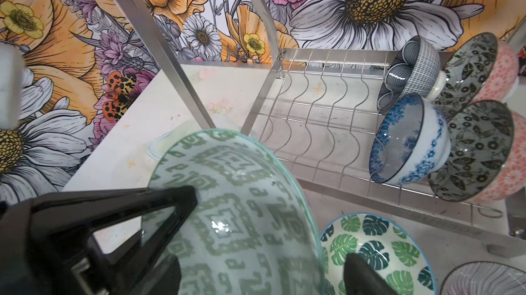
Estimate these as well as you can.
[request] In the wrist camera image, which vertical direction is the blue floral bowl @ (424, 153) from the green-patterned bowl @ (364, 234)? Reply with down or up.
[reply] up
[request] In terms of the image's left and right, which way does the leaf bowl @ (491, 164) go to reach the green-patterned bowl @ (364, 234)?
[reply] left
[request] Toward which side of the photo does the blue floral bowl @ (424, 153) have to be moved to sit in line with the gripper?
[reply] left
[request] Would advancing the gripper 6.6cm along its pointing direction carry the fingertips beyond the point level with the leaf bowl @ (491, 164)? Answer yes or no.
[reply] no
